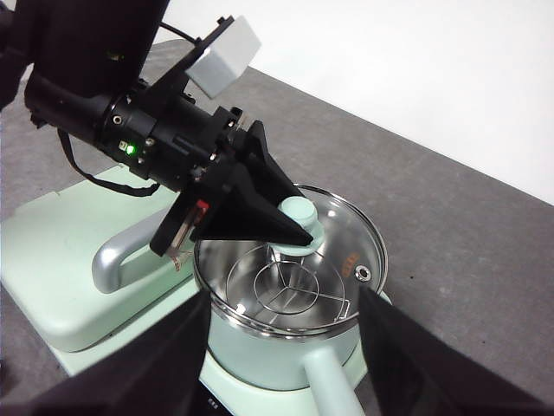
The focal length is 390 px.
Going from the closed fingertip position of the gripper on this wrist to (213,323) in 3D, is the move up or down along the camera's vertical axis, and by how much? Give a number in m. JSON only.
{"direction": "down", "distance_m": 0.059}

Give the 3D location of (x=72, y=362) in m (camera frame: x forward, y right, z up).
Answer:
(0.324, -0.175, -0.129)

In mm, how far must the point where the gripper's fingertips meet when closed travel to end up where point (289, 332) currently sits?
154

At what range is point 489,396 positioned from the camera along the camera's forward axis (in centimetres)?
6.7

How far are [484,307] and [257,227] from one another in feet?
1.12

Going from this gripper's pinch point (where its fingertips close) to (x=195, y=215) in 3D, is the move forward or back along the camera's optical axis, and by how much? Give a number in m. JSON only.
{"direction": "forward", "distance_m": 0.131}

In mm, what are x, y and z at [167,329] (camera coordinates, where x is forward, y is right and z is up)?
(93, -28, -29)

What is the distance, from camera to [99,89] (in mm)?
224

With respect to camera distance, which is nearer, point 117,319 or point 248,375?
point 248,375

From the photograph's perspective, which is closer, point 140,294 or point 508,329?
point 140,294

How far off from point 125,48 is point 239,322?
0.19 metres

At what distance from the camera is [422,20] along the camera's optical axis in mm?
622

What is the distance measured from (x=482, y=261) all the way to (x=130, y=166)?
1.529 feet

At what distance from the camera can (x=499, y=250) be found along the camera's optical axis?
21.38 inches

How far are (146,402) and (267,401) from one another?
267 mm

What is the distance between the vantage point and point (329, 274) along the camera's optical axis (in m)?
0.34

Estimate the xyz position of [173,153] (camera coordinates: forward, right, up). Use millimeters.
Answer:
(242, -68, 33)

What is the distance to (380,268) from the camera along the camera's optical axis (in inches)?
12.43

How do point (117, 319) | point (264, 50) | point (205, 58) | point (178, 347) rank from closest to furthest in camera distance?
point (178, 347) < point (205, 58) < point (117, 319) < point (264, 50)

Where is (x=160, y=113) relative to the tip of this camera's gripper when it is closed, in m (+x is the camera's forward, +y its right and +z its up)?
(0.115, -0.076, 0.087)

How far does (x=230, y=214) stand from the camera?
26.2 centimetres

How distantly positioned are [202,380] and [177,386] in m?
0.26

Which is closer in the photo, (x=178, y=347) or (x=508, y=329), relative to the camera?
(x=178, y=347)

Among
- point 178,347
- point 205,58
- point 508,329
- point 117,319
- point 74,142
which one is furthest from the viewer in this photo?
point 74,142

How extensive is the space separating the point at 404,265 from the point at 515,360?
155mm

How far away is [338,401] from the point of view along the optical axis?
0.26 meters

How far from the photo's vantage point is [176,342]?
0.09m
